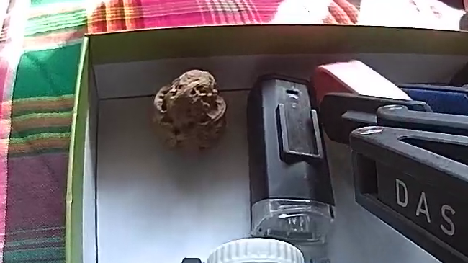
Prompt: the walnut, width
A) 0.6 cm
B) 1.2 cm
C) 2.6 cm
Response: C

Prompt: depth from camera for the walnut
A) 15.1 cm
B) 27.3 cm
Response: A

